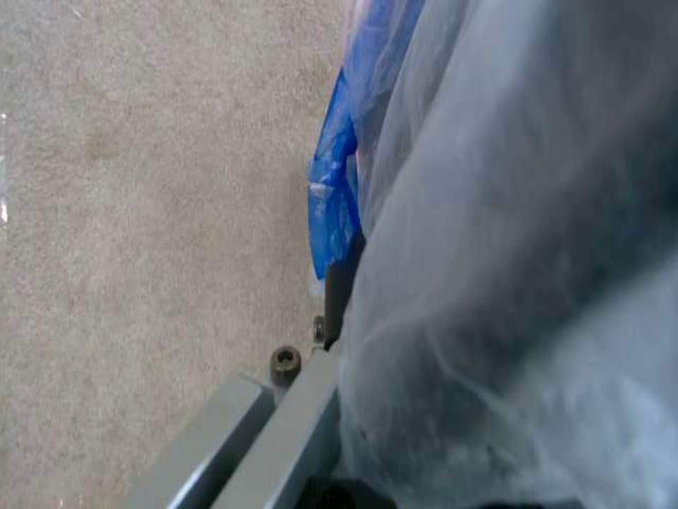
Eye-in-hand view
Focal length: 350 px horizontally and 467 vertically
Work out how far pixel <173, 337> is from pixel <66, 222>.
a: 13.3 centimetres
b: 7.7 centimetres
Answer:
a
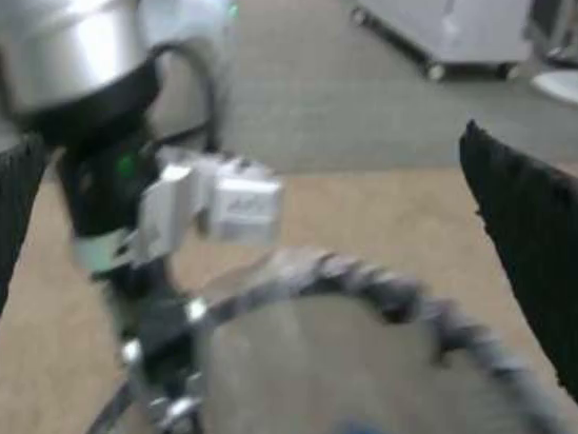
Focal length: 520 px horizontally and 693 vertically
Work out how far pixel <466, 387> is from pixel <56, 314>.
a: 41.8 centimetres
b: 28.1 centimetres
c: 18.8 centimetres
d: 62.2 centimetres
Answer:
d
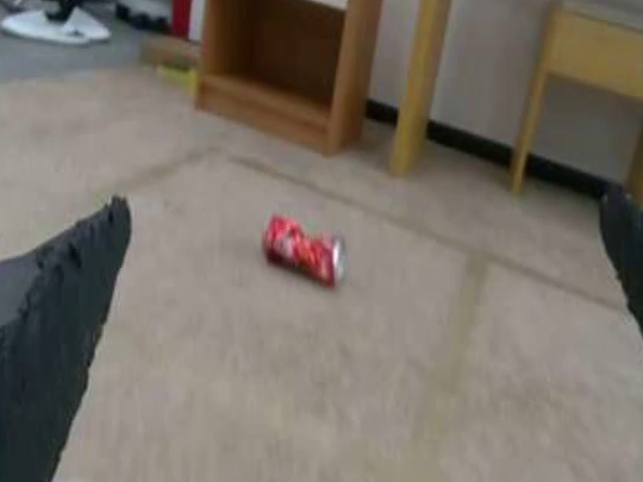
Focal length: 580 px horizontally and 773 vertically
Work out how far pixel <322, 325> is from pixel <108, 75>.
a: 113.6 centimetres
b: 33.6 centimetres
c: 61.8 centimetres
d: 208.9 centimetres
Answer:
a
